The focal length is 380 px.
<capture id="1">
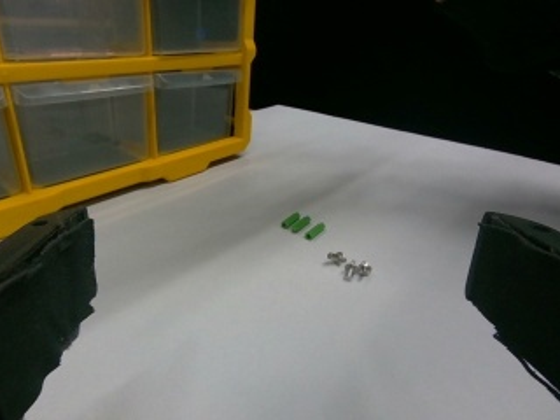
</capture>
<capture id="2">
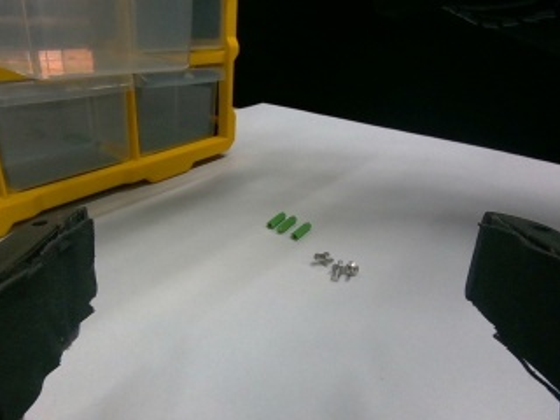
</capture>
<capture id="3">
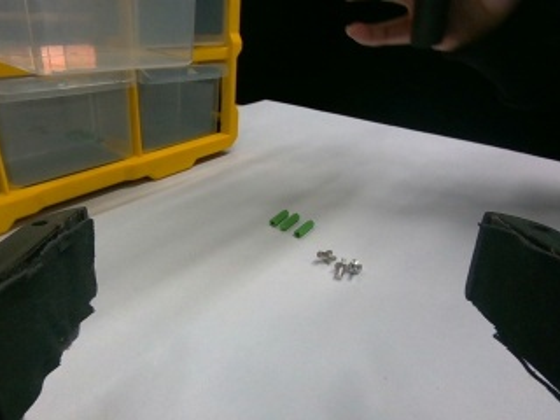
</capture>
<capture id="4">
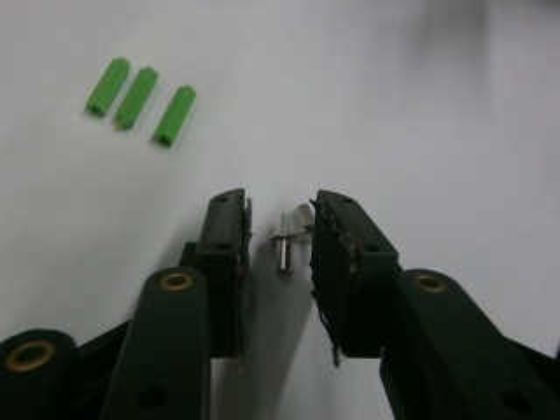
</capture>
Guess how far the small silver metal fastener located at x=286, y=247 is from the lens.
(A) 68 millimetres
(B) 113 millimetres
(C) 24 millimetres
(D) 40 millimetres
(B) 113 millimetres
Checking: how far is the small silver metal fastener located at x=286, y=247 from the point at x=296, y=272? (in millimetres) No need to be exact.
8 millimetres
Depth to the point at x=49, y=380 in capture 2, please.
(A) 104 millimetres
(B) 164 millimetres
(B) 164 millimetres
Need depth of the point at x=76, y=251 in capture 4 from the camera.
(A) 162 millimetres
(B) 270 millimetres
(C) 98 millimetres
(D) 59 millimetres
(C) 98 millimetres
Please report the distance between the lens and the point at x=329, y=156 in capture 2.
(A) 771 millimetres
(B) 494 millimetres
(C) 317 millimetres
(B) 494 millimetres
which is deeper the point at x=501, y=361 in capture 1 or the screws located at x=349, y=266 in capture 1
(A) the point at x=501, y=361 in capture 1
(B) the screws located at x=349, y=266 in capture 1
(B) the screws located at x=349, y=266 in capture 1
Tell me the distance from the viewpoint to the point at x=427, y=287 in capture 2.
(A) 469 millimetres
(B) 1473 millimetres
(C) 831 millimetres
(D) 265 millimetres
(D) 265 millimetres
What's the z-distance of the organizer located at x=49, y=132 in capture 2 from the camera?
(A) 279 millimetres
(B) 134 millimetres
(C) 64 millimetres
(A) 279 millimetres
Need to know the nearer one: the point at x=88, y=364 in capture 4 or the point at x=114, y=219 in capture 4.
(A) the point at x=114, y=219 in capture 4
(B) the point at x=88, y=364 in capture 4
(B) the point at x=88, y=364 in capture 4
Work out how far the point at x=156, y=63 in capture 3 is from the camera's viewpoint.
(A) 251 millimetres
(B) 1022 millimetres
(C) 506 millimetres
(A) 251 millimetres
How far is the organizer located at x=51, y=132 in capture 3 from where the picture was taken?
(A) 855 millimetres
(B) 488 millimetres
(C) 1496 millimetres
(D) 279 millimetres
(D) 279 millimetres
